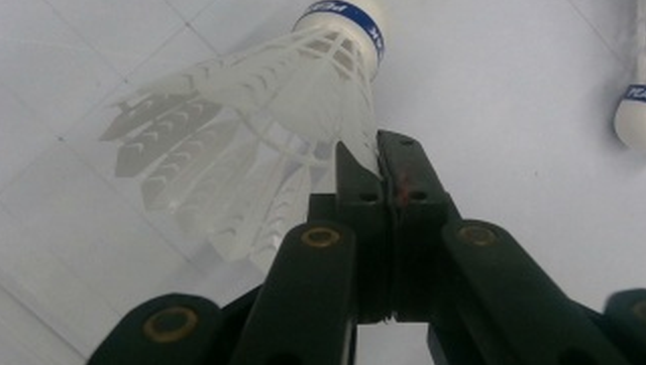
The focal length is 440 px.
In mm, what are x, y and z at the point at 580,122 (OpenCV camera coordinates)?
(109, -26, 179)

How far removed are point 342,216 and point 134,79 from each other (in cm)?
11.2

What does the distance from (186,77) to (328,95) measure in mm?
48

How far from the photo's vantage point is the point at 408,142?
0.123m

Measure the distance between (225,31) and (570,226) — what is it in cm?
15.9

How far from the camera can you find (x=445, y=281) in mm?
78

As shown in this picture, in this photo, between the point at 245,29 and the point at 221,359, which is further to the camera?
the point at 245,29

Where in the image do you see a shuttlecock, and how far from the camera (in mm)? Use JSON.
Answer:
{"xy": [267, 107], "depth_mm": 136}

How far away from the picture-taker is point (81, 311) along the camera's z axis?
0.519ft

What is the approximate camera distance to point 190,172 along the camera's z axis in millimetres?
155

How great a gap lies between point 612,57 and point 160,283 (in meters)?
0.205

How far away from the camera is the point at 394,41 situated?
172mm

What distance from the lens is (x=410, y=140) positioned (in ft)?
0.404

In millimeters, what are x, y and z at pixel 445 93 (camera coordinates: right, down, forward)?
(49, -35, 173)

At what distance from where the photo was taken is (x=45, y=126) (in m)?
0.159

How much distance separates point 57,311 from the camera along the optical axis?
6.20 inches

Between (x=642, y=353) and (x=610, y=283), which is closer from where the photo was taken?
(x=642, y=353)

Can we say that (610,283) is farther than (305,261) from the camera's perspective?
Yes
